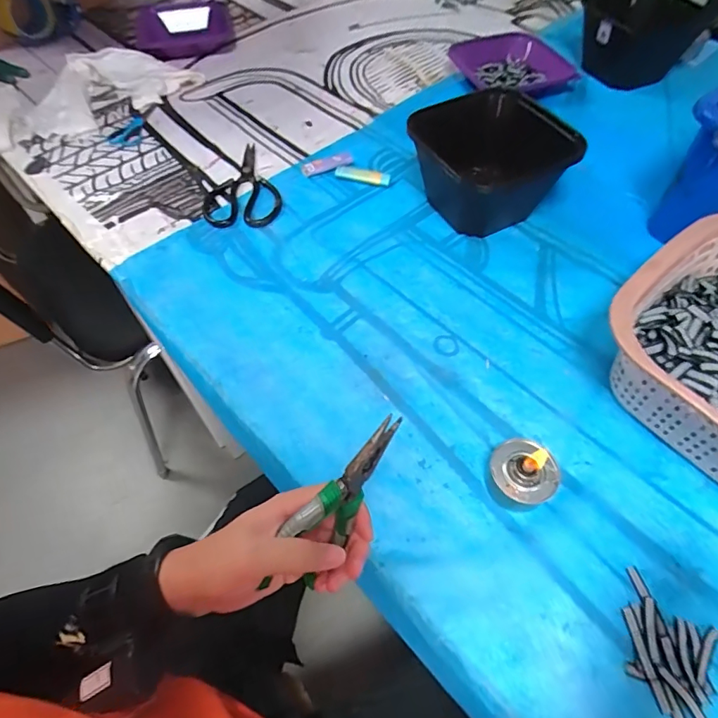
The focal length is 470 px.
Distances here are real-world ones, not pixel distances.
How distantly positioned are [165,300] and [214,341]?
0.104 m

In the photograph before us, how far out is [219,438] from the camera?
1282mm

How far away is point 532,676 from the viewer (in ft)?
1.199

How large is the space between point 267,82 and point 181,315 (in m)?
0.711

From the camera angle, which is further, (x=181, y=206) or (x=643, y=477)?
(x=181, y=206)

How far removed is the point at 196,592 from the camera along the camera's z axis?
1.077 feet

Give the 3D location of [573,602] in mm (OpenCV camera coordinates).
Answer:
(182, 207, 397)

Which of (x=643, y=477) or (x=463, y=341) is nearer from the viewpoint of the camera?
(x=643, y=477)

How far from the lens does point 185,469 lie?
1.313 meters

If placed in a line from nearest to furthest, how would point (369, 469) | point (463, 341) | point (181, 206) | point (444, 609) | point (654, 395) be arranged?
point (369, 469)
point (444, 609)
point (654, 395)
point (463, 341)
point (181, 206)

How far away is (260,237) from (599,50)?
29.68 inches

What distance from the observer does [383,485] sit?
45.2cm

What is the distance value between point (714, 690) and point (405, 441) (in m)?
0.306

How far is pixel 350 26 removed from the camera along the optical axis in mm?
1121

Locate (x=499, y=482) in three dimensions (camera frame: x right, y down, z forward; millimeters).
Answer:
(128, 112, 425)

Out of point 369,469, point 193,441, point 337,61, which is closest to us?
point 369,469

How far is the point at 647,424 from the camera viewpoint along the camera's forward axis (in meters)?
0.466

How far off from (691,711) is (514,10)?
4.495 ft

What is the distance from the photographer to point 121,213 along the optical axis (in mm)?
704

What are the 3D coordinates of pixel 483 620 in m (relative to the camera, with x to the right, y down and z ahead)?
(0.103, 0.216, 0.386)

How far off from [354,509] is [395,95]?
0.868 metres

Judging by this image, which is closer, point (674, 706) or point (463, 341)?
point (674, 706)

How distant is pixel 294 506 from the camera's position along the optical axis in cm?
35.1
